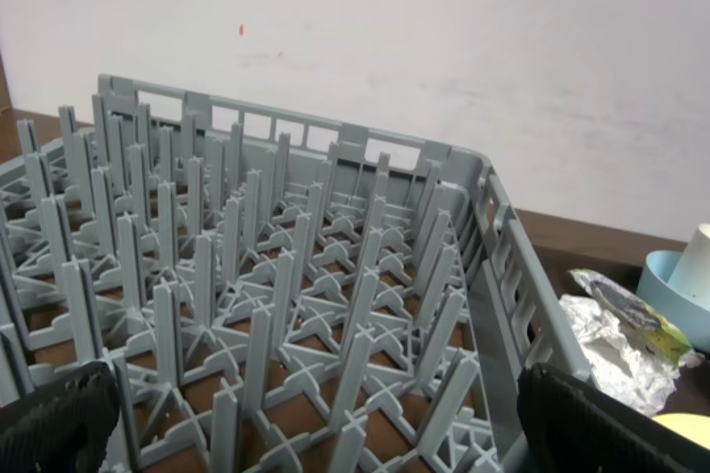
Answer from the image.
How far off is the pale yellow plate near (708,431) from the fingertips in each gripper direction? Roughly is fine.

Right 270 mm, down 176 mm, forward 133 mm

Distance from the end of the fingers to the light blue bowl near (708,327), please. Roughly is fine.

448 mm

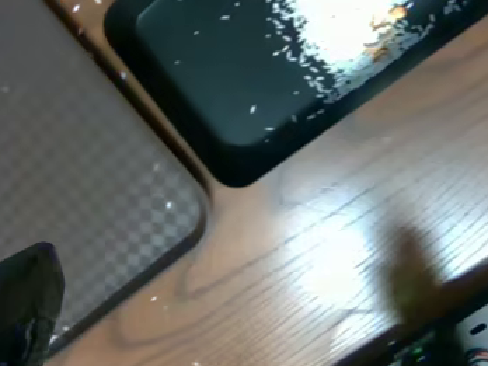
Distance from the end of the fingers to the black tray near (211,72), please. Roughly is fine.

324 mm

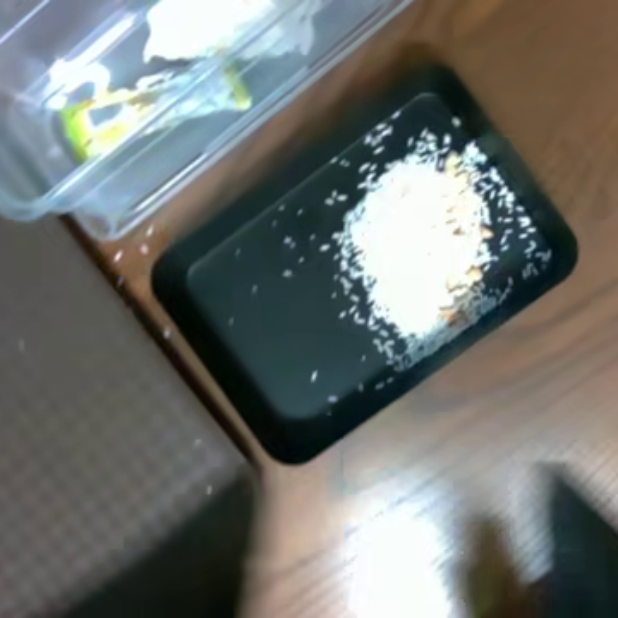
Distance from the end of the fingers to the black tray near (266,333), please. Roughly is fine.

360 mm

